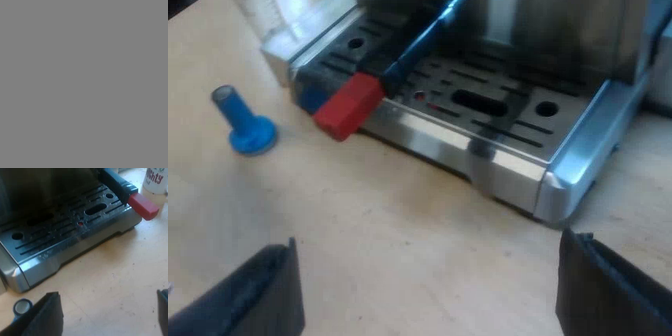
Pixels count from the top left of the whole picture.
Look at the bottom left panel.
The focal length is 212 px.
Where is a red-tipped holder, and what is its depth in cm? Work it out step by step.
Position in the image: (143, 206)
Endpoints: (129, 196), (155, 216)
Span in the image = √((155 - 129)² + (216 - 196)²) = 33 px
True span ≈ 4.9 cm
Depth = focal length · true span / span in the image = 212 · 4.9 / 33 = 31.5 cm
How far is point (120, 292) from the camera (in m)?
0.39
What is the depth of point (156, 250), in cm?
47.2
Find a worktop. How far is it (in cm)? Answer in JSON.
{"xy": [136, 273], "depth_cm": 42.5}
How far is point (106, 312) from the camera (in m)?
0.36
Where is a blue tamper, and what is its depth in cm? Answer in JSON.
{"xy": [22, 307], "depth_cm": 27.7}
